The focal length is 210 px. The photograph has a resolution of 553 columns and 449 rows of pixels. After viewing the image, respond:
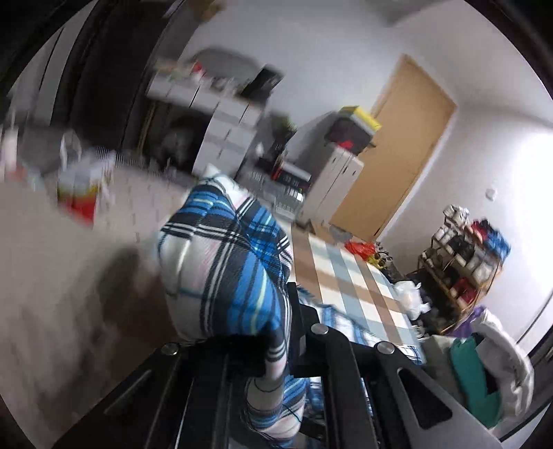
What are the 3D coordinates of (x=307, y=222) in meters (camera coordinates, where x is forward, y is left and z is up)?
(1.580, -0.233, 0.108)

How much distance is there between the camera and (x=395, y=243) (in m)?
2.03

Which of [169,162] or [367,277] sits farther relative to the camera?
[169,162]

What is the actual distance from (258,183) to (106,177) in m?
0.86

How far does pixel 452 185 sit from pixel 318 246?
191.7cm

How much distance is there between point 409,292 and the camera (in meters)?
1.19

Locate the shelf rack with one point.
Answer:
[463,255]

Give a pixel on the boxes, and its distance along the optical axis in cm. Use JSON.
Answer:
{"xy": [352, 135], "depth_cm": 141.0}

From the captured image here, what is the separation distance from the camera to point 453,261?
1105mm

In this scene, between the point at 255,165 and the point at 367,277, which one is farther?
the point at 255,165

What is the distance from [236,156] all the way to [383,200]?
5.205ft

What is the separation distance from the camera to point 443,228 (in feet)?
4.17

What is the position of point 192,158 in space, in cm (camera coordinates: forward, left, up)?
(145.4, 62.4, 59.1)

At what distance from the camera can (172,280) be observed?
74mm

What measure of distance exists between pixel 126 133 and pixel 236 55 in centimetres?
100.6

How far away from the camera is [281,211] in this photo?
4.528 feet

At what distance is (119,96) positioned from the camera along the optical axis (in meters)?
1.00

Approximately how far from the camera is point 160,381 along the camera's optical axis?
5.3 cm

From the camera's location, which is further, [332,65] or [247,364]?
[332,65]

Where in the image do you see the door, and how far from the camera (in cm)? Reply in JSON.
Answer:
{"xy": [397, 152], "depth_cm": 182.2}
